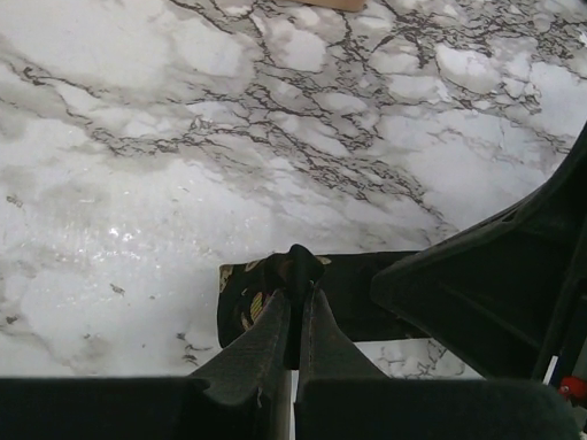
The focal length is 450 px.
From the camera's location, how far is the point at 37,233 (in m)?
0.19

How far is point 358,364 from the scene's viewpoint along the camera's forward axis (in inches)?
3.32

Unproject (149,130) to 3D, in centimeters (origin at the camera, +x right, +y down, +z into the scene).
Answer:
(-6.3, -3.9, 20.5)

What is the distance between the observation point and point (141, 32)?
0.688 feet

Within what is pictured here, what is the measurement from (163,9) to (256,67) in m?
0.05

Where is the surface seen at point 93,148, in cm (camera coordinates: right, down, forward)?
(-8.5, -3.0, 19.9)

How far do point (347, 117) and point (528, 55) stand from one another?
0.12 meters

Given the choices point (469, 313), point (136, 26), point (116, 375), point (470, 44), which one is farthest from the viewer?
point (470, 44)

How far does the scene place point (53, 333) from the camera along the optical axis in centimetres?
18.7

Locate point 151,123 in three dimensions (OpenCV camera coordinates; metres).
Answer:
(-0.063, -0.042, 0.205)

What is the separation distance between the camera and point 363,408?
0.105 feet

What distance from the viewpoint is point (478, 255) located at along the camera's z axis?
15.8cm

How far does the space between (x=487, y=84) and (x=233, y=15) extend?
0.452 ft

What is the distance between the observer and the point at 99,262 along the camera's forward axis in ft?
0.64

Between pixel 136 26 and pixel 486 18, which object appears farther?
pixel 486 18

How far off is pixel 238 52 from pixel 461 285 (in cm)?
14.6

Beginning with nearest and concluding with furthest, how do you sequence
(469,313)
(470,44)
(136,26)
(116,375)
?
(469,313) → (116,375) → (136,26) → (470,44)

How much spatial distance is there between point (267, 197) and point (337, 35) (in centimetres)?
9.0

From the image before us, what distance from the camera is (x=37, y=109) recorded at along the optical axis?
0.20 meters

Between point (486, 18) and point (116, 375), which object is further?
point (486, 18)

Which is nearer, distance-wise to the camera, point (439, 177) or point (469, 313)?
point (469, 313)

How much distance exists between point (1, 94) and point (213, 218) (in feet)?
0.33

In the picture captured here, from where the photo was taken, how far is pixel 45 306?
18.8 centimetres
